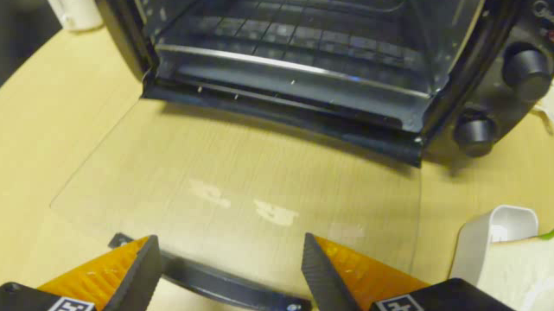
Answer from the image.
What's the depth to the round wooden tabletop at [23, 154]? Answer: 25.4 centimeters from the camera.
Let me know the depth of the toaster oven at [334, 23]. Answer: The camera is 29.8 centimeters from the toaster oven at [334, 23].
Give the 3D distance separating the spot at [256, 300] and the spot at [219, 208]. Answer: Somewhere around 9.3 centimeters.
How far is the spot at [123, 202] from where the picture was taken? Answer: Depth: 22.9 centimeters.
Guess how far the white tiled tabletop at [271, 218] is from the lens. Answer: I can't tell, because I don't see any white tiled tabletop.
